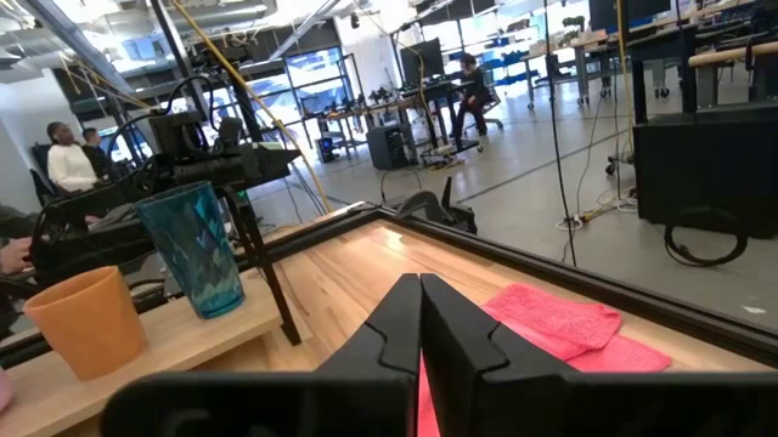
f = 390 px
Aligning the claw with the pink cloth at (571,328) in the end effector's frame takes 0.165 metres right and 0.169 metres down.
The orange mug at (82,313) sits 0.394 metres from the camera.
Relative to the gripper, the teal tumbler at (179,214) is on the left.
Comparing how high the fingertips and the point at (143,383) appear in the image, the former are higher.
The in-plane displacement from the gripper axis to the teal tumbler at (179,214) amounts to 0.242 metres left and 0.090 metres down.
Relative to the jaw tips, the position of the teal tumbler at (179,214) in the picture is higher.
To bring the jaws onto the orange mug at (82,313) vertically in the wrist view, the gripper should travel 0.170 metres down.
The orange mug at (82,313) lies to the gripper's left.
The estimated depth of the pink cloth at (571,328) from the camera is 0.370 metres.
